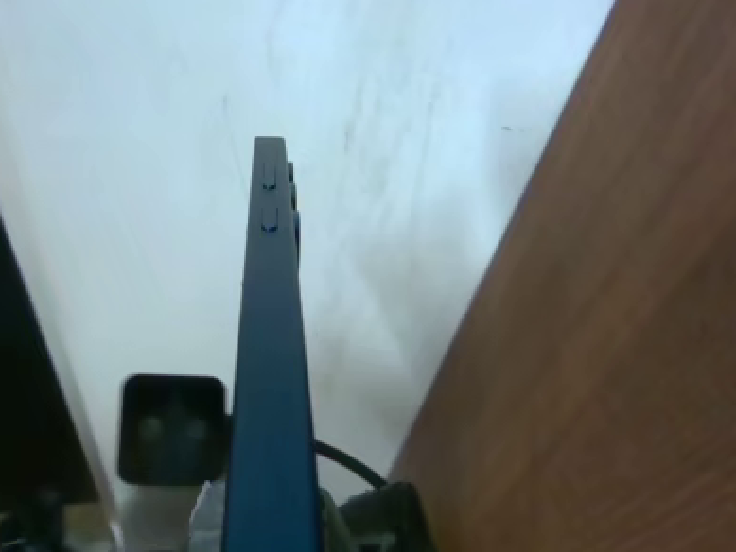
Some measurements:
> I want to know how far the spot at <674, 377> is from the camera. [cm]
Close to 35.9cm.
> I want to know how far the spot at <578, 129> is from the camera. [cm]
Close to 42.8cm.
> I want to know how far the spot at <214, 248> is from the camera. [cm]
Close to 46.3cm.
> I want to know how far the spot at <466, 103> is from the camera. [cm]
Close to 42.3cm.
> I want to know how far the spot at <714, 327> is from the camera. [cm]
Close to 33.4cm.
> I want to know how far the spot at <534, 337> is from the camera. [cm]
Close to 48.9cm.
